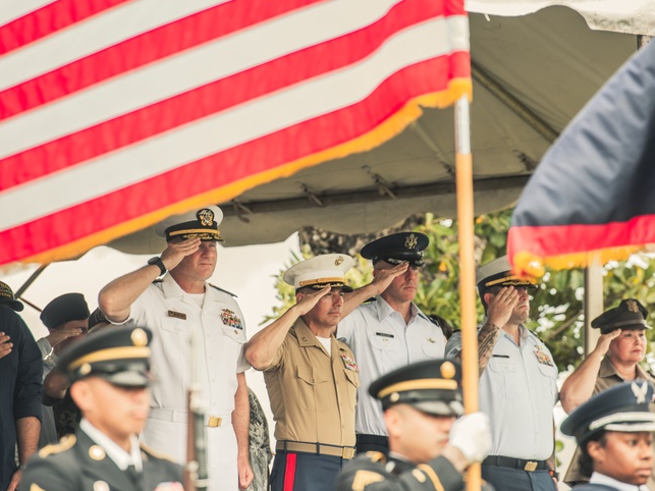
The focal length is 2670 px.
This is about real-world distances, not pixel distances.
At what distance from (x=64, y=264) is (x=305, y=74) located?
12.4m

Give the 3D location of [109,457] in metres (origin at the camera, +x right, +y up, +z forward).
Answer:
(-0.71, -0.69, 8.71)

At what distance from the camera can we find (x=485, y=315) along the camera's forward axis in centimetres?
1518

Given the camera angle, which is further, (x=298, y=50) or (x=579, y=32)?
(x=579, y=32)

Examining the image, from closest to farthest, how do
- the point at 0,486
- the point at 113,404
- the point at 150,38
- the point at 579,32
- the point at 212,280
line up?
1. the point at 113,404
2. the point at 150,38
3. the point at 0,486
4. the point at 579,32
5. the point at 212,280

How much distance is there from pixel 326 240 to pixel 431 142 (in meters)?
10.6

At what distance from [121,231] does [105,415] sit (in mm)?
1317

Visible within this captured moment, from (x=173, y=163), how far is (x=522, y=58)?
6.95 metres

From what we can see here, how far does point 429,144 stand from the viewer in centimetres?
1884

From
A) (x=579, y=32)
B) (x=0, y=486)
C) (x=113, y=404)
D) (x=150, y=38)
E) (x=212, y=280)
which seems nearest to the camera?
(x=113, y=404)

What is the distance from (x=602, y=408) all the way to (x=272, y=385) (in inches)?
182

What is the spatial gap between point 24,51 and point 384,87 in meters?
1.68

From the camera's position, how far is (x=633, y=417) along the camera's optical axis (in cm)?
995

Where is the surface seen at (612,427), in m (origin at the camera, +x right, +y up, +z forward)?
(1.07, -0.68, 10.02)

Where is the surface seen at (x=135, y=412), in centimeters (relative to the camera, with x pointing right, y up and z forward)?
(-63, -55, 876)

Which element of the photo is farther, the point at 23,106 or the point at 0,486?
the point at 0,486

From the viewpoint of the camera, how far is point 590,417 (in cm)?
1019

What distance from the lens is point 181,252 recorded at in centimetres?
1282

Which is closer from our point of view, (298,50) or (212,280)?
(298,50)

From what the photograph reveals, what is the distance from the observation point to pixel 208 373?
42.7ft

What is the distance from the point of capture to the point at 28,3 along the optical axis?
10694 millimetres

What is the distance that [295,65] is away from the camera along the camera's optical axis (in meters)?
10.1

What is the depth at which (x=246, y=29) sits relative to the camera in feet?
33.8
